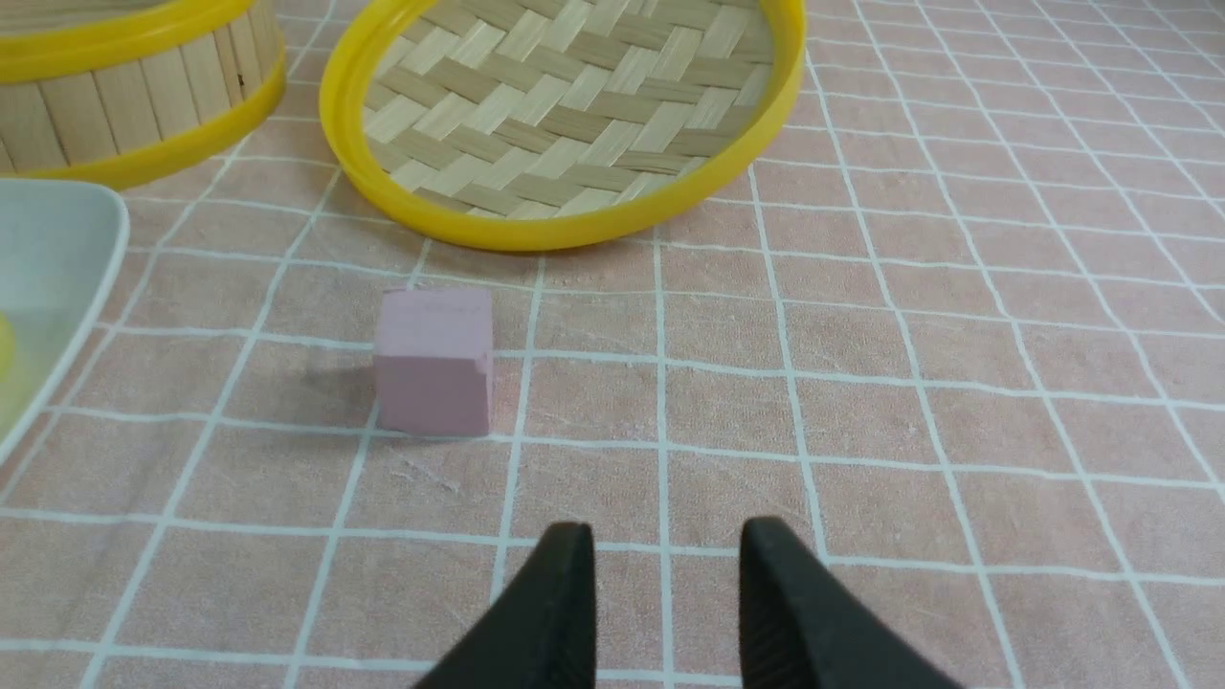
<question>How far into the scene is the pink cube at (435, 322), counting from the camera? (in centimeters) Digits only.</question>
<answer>27.3</answer>
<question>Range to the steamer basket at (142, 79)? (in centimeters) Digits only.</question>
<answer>35.6</answer>
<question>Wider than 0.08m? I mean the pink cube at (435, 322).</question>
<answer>No.</answer>
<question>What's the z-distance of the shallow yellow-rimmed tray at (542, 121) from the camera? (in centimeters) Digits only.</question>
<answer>41.6</answer>
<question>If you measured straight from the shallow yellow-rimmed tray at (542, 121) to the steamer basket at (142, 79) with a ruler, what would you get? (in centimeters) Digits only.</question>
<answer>16.8</answer>
